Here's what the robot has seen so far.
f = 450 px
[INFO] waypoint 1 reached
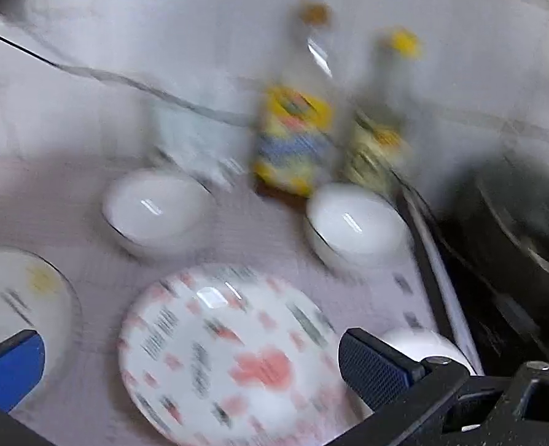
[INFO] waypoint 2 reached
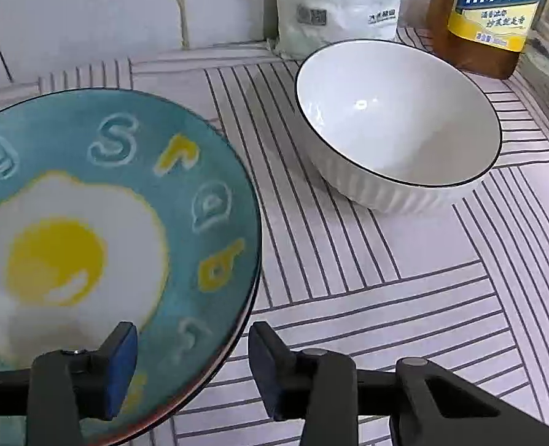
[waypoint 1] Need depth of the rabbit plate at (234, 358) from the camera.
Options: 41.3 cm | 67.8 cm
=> 41.3 cm
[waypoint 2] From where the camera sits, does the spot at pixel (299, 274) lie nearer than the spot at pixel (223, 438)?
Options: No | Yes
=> No
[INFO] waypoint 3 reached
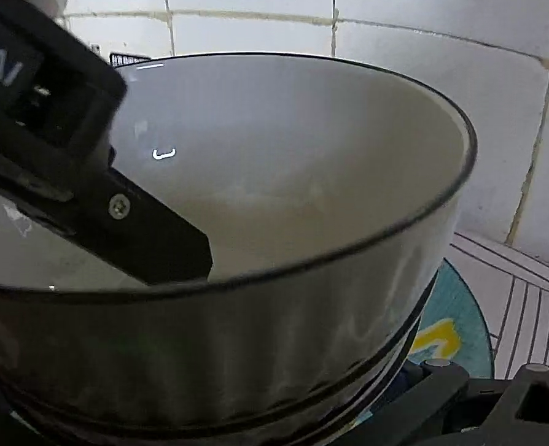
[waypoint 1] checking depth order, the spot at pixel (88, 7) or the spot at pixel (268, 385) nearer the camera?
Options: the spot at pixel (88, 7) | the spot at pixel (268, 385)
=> the spot at pixel (268, 385)
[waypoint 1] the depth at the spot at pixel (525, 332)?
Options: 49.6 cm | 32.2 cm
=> 49.6 cm
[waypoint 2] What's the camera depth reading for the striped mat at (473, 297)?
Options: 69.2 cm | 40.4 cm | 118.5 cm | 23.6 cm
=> 23.6 cm
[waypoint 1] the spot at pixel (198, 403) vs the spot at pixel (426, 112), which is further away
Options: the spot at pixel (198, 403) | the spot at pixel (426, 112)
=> the spot at pixel (426, 112)
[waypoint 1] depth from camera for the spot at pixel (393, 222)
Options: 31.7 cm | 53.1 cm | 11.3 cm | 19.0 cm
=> 53.1 cm
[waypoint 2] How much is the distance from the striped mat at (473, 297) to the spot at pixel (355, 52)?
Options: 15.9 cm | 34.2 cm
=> 15.9 cm
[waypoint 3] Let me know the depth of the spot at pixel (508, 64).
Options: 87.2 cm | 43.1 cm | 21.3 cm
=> 21.3 cm
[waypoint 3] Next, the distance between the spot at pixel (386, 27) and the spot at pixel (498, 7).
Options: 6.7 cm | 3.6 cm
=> 6.7 cm
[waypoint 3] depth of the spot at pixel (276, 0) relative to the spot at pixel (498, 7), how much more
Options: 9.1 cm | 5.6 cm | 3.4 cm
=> 5.6 cm
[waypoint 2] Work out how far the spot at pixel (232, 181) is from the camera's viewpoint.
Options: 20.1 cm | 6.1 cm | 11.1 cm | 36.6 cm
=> 20.1 cm
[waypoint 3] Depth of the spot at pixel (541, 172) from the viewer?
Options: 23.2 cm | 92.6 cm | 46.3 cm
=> 23.2 cm
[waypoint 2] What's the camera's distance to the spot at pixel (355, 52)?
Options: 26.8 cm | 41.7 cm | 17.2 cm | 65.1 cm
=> 26.8 cm
